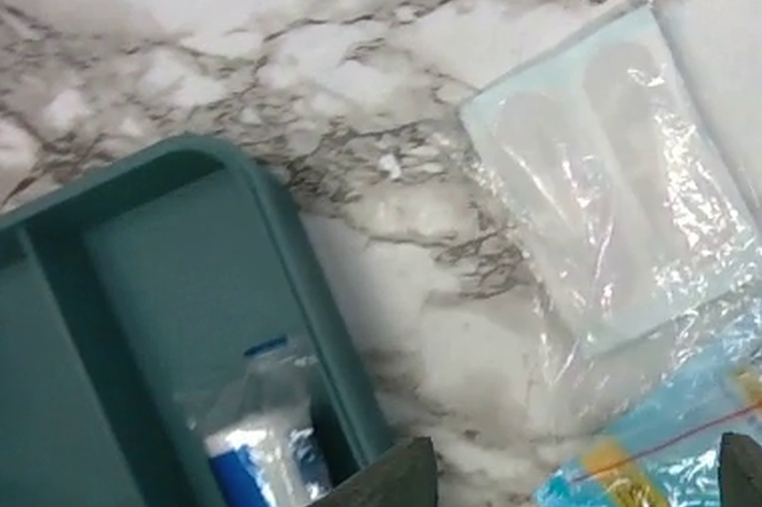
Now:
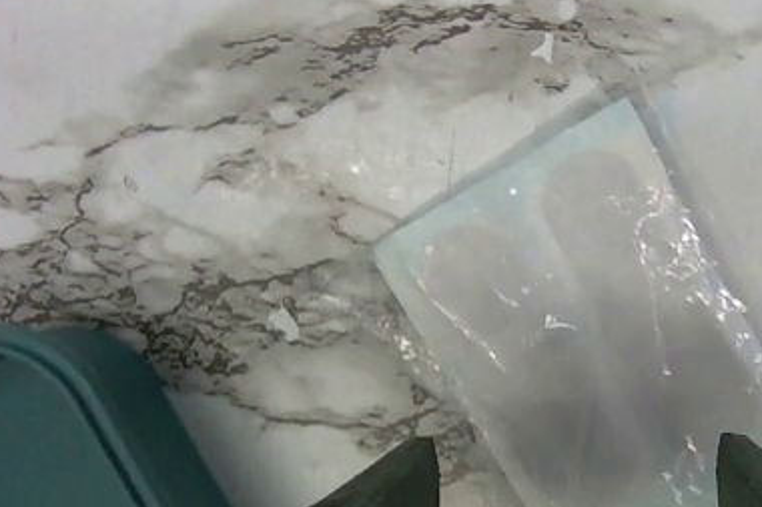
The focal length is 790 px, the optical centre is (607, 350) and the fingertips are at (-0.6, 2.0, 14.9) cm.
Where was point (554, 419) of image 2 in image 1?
[582, 237]
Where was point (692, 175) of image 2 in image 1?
[693, 66]
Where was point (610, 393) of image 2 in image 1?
[624, 219]
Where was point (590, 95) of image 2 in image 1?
[621, 5]
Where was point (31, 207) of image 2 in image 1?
[221, 75]
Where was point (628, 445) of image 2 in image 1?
[635, 258]
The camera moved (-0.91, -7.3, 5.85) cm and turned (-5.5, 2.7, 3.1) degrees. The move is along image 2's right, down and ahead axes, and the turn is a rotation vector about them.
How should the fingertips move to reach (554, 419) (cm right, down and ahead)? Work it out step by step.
Same point in image 1: (582, 237)
Lens distortion: small
Without the rotation = (582, 237) rotated by (5.5, -2.7, -3.1) degrees = (536, 160)
Disparity in y = 160 − 419 = -259 px
Pixels from centre = 160 − 350 = -190 px
Depth = (focal length × move down − pixels from centre × move ahead) / disparity = (790 × (-7.3) − (-190) × 5.85) / (-259) = (-5767 − (-1111.5)) / (-259) = -4655.5 / (-259) = 18.0 cm
Right of the camera = (x − centre x) × depth / focal length = (554 − 607) × 18.0 / 790 = -1.2 cm
Down from the camera = (y − centre y) × depth / focal length = (419 − 350) × 18.0 / 790 = 1.6 cm
From the fingertips = (right, down, depth) − fingertips = (-1.2, 1.6, 18.0) − (-0.6, 2.0, 14.9) = (-0.6, -0.4, 3.1) cm
Between the fingers? no
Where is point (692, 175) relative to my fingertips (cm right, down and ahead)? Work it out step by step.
Same point in image 1: (693, 66)
Lens distortion: small
Without the rotation = (693, 66) rotated by (5.5, -2.7, -3.1) degrees = (640, -25)
Disparity in y = -25 − 175 = -200 px
Pixels from centre = -25 − 350 = -375 px
Depth = (focal length × move down − pixels from centre × move ahead) / disparity = (790 × (-7.3) − (-375) × 5.85) / (-200) = (-5767 − (-2193.75)) / (-200) = -3573.25 / (-200) = 17.9 cm
Right of the camera = (x − centre x) × depth / focal length = (692 − 607) × 17.9 / 790 = 1.9 cm
Down from the camera = (y − centre y) × depth / focal length = (175 − 350) × 17.9 / 790 = -4.0 cm
From the fingertips = (right, down, depth) − fingertips = (1.9, -4.0, 17.9) − (-0.6, 2.0, 14.9) = (2.5, -6.0, 3.0) cm
Between the fingers? no
